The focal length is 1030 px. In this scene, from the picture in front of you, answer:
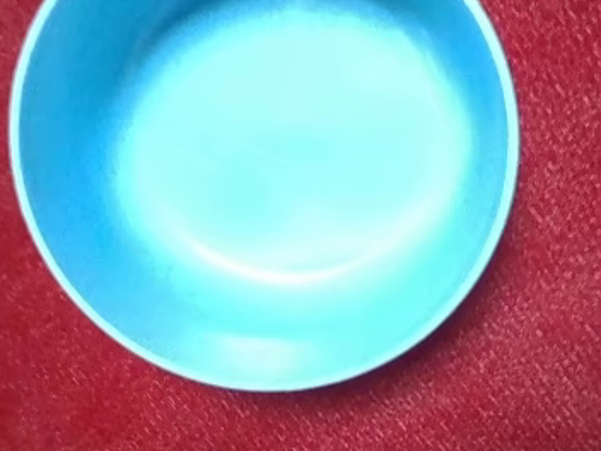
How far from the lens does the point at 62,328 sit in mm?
299

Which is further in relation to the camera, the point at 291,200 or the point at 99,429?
the point at 99,429

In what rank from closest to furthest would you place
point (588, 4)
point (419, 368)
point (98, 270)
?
point (98, 270), point (588, 4), point (419, 368)

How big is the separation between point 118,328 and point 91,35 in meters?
0.071

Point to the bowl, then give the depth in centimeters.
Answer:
(263, 135), 27.8 centimeters

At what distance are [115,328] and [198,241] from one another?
2.08 inches

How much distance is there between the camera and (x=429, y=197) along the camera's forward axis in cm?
27.5

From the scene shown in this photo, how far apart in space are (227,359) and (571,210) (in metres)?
0.102

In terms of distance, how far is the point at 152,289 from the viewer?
0.264 meters

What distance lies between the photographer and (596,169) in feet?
0.908

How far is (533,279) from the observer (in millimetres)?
284

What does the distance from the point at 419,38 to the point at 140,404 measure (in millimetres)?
132

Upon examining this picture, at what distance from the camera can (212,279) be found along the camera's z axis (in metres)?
0.280

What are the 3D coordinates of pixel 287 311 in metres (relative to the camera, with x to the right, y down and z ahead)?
(-0.003, 0.023, 0.275)

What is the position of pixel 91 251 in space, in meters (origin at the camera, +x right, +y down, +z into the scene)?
(-0.051, 0.006, 0.252)

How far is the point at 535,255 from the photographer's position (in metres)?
0.283

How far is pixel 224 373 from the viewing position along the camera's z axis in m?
0.240

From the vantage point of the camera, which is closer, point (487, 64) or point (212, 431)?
point (487, 64)
